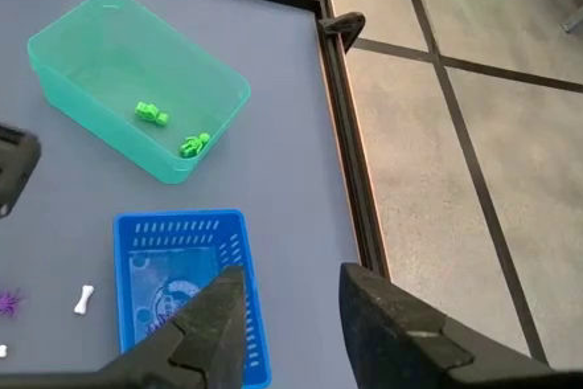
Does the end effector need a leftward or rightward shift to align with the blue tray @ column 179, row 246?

left

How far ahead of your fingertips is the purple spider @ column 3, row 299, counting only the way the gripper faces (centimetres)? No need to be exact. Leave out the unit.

21

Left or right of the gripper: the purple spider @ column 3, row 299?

left

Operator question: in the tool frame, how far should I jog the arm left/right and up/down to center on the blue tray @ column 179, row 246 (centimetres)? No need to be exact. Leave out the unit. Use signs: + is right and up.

(-8, -12)

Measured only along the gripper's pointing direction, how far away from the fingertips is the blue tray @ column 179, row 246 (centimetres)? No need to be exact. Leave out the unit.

28

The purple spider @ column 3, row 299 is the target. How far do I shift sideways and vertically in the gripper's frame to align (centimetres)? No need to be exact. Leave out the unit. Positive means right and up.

(-21, -13)

